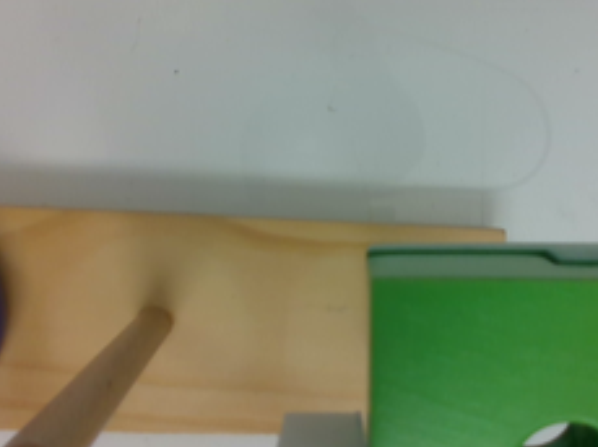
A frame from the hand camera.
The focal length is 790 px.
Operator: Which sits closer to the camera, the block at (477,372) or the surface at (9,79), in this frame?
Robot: block at (477,372)
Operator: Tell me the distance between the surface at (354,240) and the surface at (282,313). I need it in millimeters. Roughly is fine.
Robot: 41
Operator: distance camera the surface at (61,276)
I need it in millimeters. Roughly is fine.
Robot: 317
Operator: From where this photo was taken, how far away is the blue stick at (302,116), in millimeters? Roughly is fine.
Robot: Not visible.
